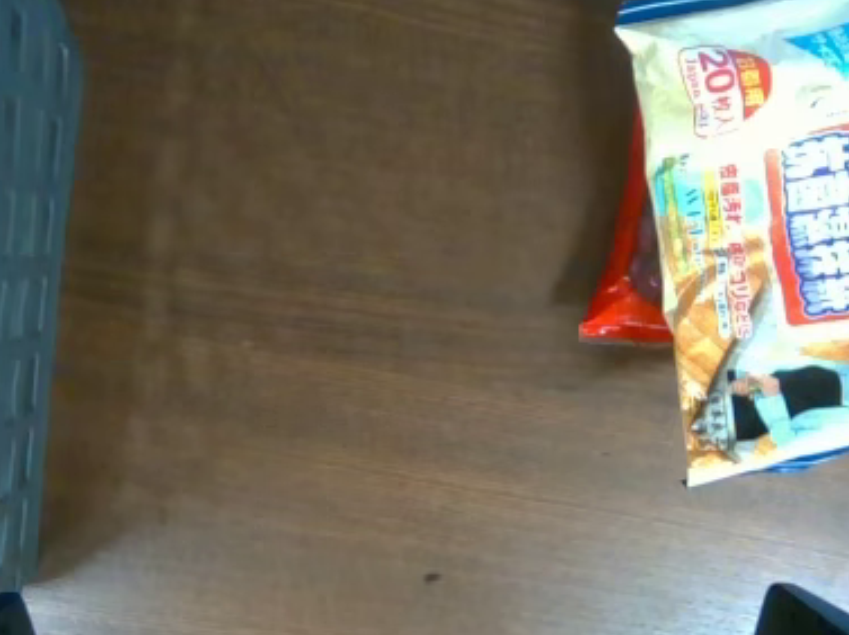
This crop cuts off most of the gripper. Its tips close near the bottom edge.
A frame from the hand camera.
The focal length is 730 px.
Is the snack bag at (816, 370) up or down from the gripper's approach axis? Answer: down
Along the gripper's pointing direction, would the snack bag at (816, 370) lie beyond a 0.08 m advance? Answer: Yes
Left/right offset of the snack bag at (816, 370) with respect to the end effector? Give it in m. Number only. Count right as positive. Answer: 0.176
